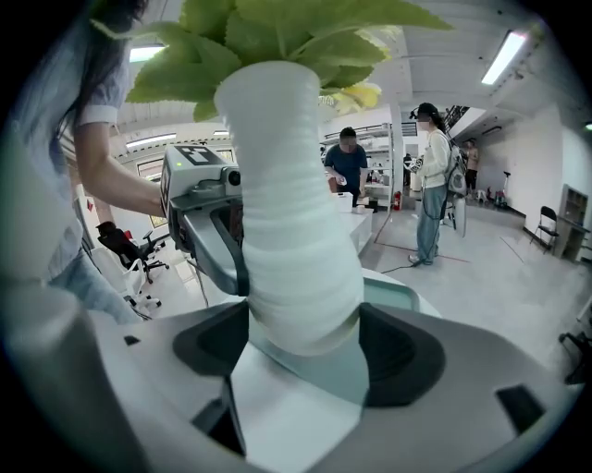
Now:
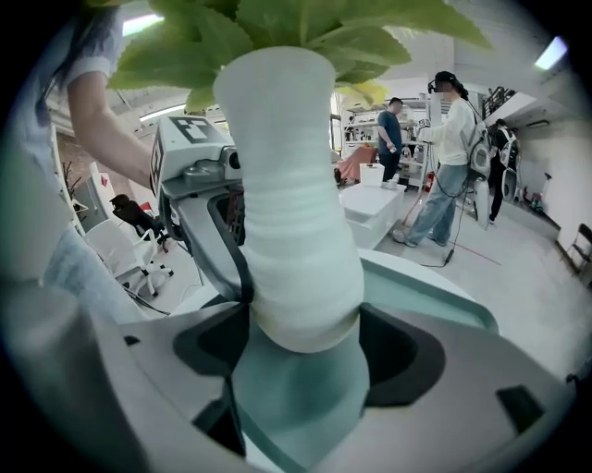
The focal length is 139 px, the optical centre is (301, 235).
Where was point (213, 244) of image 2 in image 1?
moved
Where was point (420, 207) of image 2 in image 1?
[392, 224]
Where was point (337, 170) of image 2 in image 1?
hidden
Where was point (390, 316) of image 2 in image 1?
on the gripper
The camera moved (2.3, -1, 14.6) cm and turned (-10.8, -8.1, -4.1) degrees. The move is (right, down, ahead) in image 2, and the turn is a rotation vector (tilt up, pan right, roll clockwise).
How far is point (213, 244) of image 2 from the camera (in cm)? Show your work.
In image 1: it moved, so can't triangulate
Estimated depth ≈ 7.8 cm
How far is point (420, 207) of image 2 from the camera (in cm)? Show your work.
In image 1: (392, 224)
Lens distortion: too large to triangulate
Estimated depth ≈ 173.9 cm
